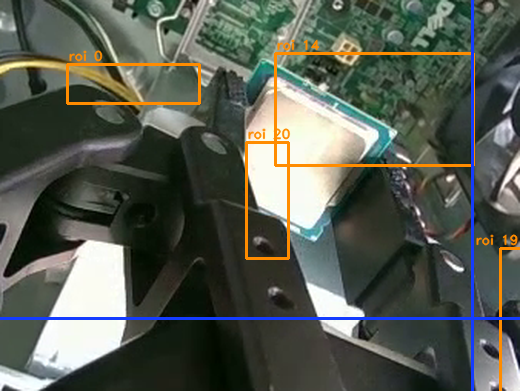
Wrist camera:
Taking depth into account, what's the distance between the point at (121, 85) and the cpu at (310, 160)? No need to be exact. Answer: approx. 17cm
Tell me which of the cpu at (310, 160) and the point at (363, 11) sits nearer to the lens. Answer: the cpu at (310, 160)
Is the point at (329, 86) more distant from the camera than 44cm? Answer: no
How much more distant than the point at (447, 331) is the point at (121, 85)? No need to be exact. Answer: approx. 20cm
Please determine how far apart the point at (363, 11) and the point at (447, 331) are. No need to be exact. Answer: approx. 23cm
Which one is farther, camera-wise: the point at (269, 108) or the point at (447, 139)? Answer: the point at (447, 139)
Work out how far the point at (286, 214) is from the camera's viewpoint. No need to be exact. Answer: approx. 16cm
